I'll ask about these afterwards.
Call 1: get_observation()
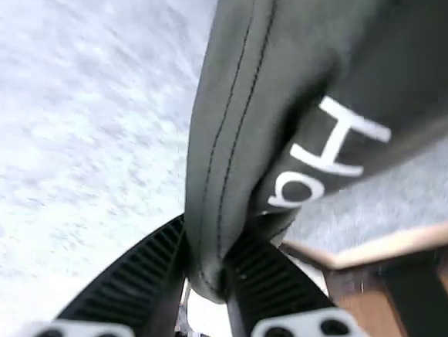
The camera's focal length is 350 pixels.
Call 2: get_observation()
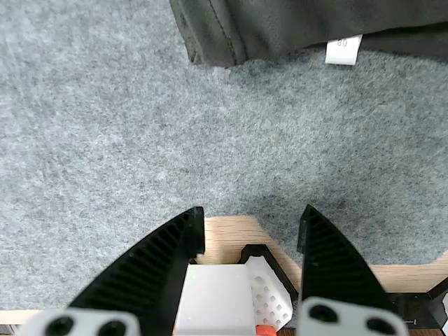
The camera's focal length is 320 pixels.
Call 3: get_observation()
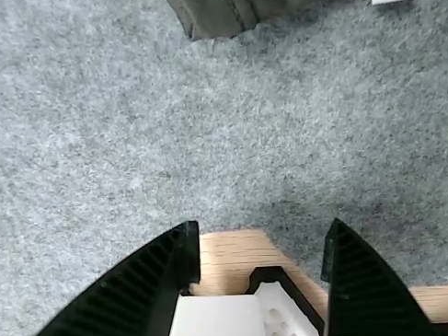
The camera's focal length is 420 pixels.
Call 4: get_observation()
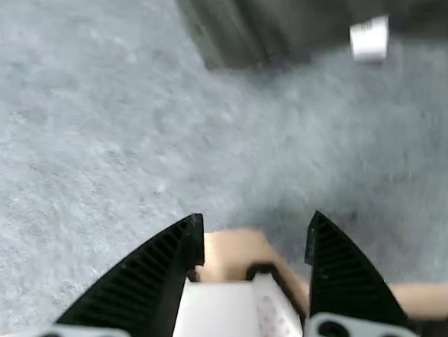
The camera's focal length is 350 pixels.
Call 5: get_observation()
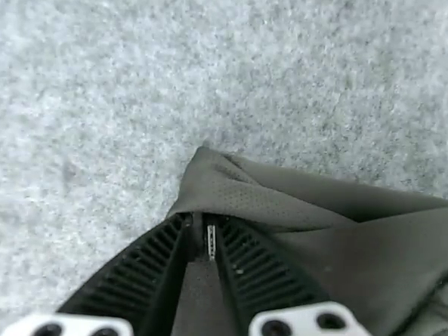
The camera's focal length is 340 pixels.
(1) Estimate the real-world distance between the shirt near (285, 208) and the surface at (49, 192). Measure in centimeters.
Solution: 9.9 cm
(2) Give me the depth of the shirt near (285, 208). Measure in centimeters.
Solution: 12.6 cm
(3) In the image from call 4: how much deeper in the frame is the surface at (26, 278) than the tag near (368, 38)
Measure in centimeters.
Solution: 7.2 cm
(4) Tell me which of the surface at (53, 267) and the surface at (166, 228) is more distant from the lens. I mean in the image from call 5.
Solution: The surface at (53, 267)
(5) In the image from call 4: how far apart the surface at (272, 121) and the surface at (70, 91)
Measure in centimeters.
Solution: 10.4 cm
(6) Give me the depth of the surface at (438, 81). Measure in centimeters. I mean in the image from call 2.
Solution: 16.7 cm
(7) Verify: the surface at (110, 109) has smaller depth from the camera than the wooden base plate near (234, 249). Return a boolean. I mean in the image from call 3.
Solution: True
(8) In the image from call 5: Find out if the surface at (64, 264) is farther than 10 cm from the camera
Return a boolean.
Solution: True
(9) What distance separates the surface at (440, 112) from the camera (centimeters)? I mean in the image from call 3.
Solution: 18.1 cm
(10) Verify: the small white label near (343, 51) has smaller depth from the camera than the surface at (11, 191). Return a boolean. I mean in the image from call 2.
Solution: True
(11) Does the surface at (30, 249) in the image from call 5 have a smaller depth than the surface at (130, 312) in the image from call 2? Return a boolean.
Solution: False
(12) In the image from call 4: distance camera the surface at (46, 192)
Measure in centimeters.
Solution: 20.1 cm
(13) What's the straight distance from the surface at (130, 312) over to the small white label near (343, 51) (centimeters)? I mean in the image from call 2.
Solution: 14.5 cm
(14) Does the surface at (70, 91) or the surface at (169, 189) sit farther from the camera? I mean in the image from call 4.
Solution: The surface at (169, 189)
